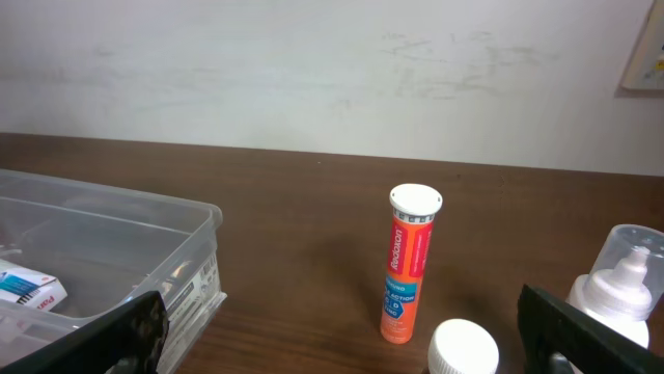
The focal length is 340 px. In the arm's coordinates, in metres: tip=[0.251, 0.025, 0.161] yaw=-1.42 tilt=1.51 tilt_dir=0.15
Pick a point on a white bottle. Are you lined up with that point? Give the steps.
White bottle: pixel (616, 292)
Where the gripper would land, going straight down: below the image
Offset right in the image ≈ 0.157 m
Offset up in the image ≈ 0.066 m
Image right, in the arm's axes = (cos(yaw), sin(yaw)) = (cos(-1.42), sin(-1.42)) = (0.150, -0.989)
Image up, in the arm's axes = (-sin(yaw), cos(yaw)) = (0.989, 0.150)
Move = offset right × image right + offset up × image up = 0.157 × (0.150, -0.989) + 0.066 × (0.989, 0.150) = (0.089, -0.145) m
Target = tip + move = (0.251, 0.025) + (0.089, -0.145) = (0.340, -0.120) m
Length of the move = √(0.089² + (-0.145)²) = 0.170 m
Lined up (within 0.02 m)? 0.170 ≥ 0.02, so no
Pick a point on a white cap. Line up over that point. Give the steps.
White cap: pixel (462, 347)
Where the gripper would land, going straight down: below the image
Offset right in the image ≈ 0.061 m
Offset up in the image ≈ 0.032 m
Image right, in the arm's axes = (cos(yaw), sin(yaw)) = (cos(-1.42), sin(-1.42)) = (0.150, -0.989)
Image up, in the arm's axes = (-sin(yaw), cos(yaw)) = (0.989, 0.150)
Move = offset right × image right + offset up × image up = 0.061 × (0.150, -0.989) + 0.032 × (0.989, 0.150) = (0.041, -0.056) m
Target = tip + move = (0.251, 0.025) + (0.041, -0.056) = (0.292, -0.031) m
Length of the move = √(0.041² + (-0.056)²) = 0.069 m
Already lined up (within 0.02 m)? 0.069 ≥ 0.02, so no
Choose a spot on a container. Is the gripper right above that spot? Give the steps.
Container: pixel (416, 201)
Where the gripper would land, going straight down: below the image
Offset right in the image ≈ 0.057 m
Offset up in the image ≈ 0.122 m
Image right, in the arm's axes = (cos(yaw), sin(yaw)) = (cos(-1.42), sin(-1.42)) = (0.150, -0.989)
Image up, in the arm's axes = (-sin(yaw), cos(yaw)) = (0.989, 0.150)
Move = offset right × image right + offset up × image up = 0.057 × (0.150, -0.989) + 0.122 × (0.989, 0.150) = (0.129, -0.038) m
Target = tip + move = (0.251, 0.025) + (0.129, -0.038) = (0.380, -0.013) m
Length of the move = √(0.129² + (-0.038)²) = 0.134 m
Lined up (within 0.02 m)? 0.134 ≥ 0.02, so no
